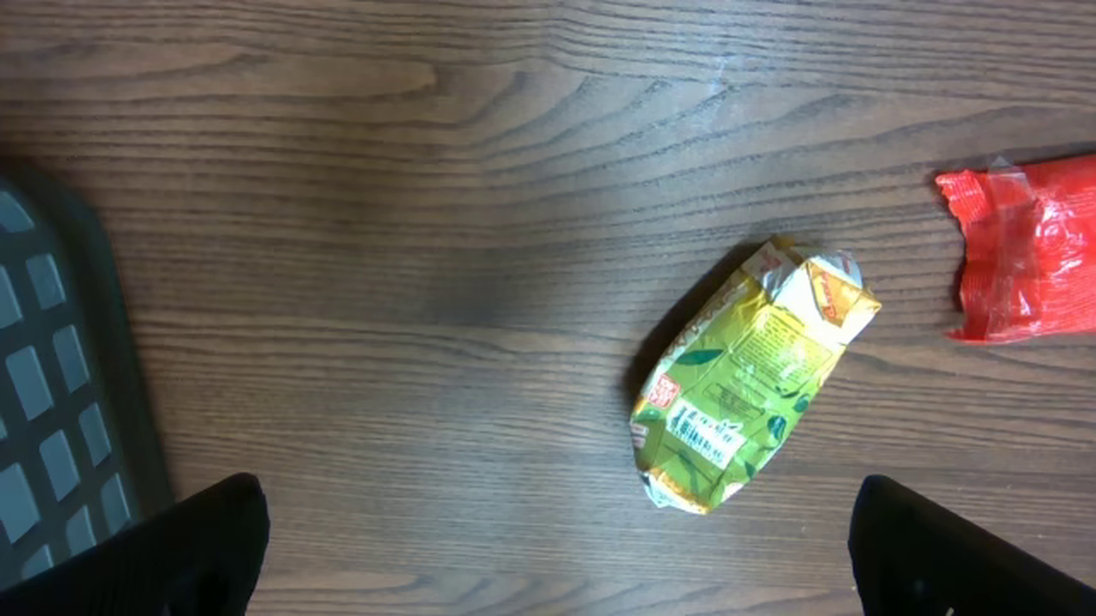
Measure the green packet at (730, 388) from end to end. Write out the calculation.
True span ≈ 13.9 cm
Endpoints: (652, 499), (827, 252)
Span in pixels = sqrt((827 - 652)^2 + (499 - 252)^2) = 303 px
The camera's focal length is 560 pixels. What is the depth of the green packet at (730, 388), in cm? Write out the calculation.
Depth = focal length * true span / span in pixels = 560 * 13.9 / 303 = 25.7 cm
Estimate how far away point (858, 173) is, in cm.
26.0
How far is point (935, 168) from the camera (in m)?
0.259
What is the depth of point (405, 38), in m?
0.242
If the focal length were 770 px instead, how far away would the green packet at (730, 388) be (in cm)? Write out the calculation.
Depth = focal length * true span / span in pixels = 770 * 13.9 / 303 = 35.3 cm
